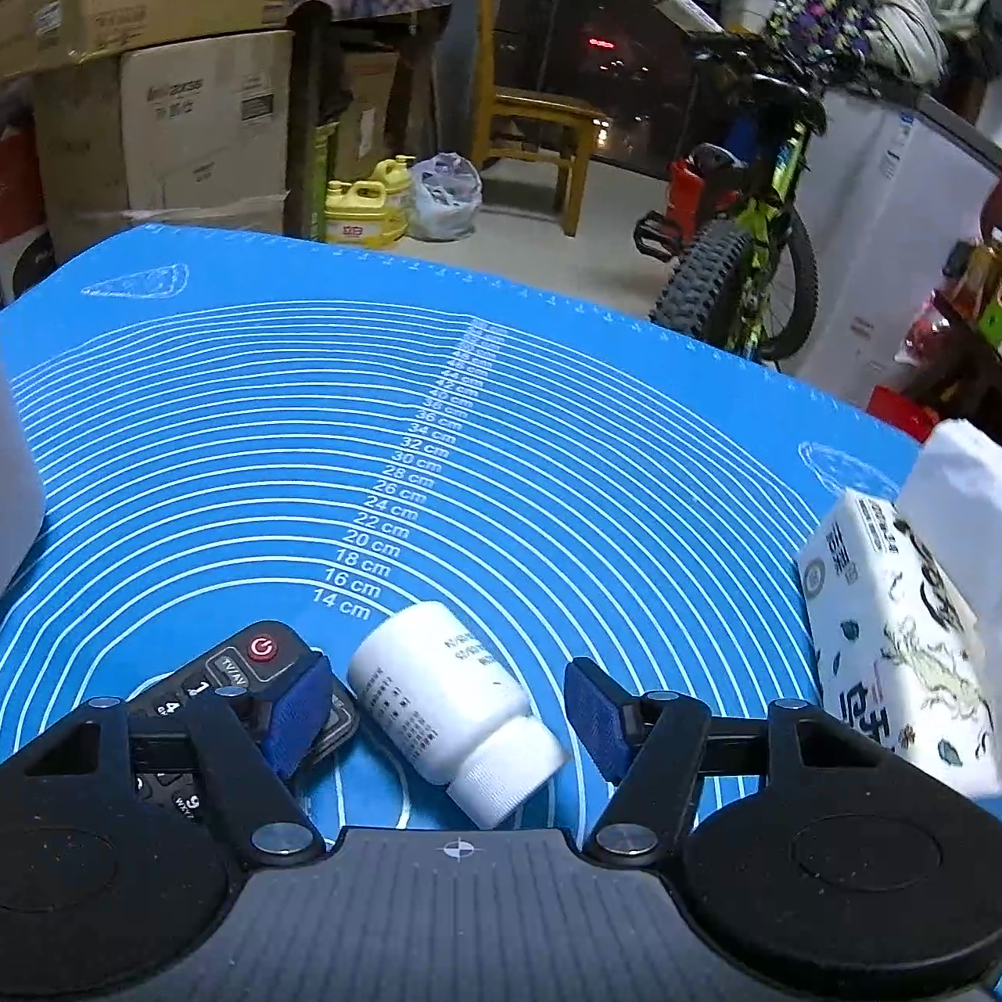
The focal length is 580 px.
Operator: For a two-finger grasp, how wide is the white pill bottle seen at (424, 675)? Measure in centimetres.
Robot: 3.6 centimeters
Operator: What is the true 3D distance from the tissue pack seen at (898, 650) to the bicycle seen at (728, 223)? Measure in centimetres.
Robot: 52.1 centimeters
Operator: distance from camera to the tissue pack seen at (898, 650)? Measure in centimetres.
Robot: 15.5 centimeters
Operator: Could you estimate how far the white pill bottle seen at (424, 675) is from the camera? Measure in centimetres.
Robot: 15.2 centimeters
